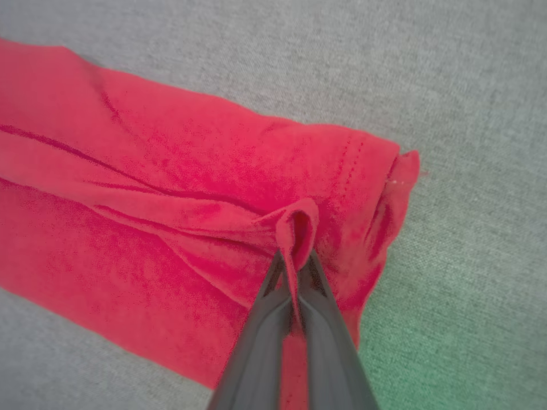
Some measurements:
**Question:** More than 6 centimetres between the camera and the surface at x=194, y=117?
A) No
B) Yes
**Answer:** B

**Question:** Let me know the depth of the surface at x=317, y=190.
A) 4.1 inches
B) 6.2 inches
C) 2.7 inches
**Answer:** A

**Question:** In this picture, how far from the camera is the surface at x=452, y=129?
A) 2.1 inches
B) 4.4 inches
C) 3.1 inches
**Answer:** B

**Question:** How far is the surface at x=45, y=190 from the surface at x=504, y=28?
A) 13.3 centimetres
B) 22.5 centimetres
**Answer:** B

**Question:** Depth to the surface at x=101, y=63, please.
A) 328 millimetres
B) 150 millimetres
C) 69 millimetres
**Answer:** B

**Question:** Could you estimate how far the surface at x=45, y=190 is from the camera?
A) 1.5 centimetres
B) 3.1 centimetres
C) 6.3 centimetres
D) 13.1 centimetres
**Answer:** D

